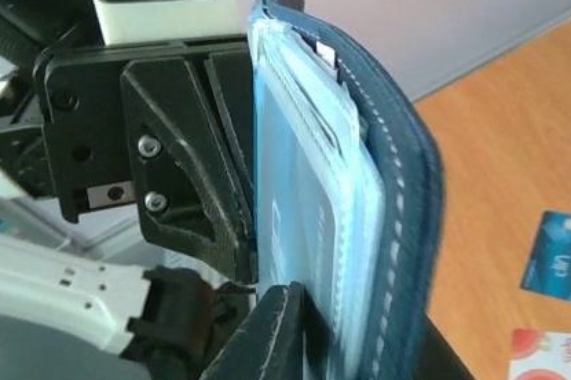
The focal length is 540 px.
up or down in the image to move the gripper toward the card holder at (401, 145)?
Up
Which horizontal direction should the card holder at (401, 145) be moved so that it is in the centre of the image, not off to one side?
Left
